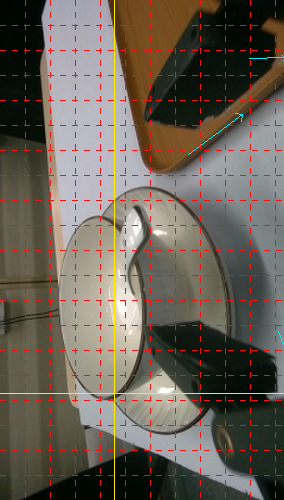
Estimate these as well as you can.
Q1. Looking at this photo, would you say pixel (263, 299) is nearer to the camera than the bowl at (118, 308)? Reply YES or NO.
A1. YES

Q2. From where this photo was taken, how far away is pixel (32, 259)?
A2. 143.0 centimeters

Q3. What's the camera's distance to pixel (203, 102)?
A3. 8.2 centimeters

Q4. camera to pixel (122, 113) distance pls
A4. 28.1 centimeters

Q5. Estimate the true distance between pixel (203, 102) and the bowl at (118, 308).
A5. 16.8 centimeters

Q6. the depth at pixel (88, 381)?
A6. 17.2 centimeters

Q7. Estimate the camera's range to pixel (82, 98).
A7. 37.2 centimeters

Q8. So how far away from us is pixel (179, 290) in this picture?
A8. 14.9 centimeters

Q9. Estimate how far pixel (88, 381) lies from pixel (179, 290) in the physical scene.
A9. 9.0 centimeters

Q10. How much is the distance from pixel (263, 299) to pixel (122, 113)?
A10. 24.1 centimeters

